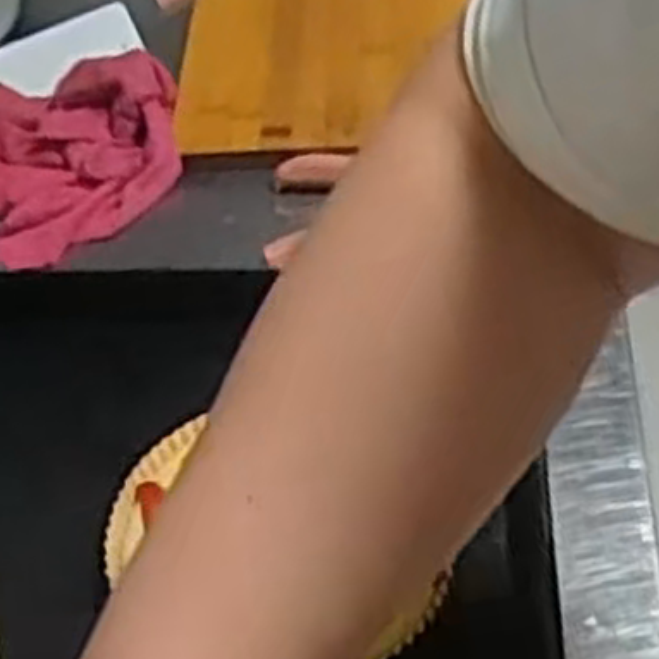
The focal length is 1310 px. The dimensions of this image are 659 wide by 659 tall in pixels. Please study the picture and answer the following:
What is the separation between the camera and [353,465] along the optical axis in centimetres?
35.2

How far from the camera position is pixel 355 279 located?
1.165 feet

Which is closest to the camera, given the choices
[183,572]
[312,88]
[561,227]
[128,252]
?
[183,572]

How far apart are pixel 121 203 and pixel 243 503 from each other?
1.455 feet

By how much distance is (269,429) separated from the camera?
1.136 feet

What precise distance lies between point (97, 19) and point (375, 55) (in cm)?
22.0

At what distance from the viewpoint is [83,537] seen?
24.34 inches

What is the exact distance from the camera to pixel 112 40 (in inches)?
37.02

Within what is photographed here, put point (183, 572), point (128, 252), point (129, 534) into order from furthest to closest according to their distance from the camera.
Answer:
point (128, 252), point (129, 534), point (183, 572)

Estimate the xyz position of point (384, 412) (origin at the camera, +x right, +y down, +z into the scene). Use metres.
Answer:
(0.015, 0.022, 0.357)

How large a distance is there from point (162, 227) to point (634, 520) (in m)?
0.306

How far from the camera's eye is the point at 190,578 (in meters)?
0.336

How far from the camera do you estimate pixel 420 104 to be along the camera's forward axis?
0.358 m

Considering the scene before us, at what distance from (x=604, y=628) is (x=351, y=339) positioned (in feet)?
0.852

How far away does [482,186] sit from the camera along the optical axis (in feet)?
1.183

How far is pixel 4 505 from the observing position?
63.0 cm

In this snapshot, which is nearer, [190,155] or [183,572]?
[183,572]

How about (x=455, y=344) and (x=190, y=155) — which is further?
(x=190, y=155)

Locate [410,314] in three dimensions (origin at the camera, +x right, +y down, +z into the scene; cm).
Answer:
(2.2, -0.4, 35.8)

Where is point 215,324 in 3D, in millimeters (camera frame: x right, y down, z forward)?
(-59, -3, 681)

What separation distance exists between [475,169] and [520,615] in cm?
22.0

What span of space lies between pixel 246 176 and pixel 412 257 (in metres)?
0.419

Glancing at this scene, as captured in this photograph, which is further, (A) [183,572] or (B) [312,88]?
(B) [312,88]
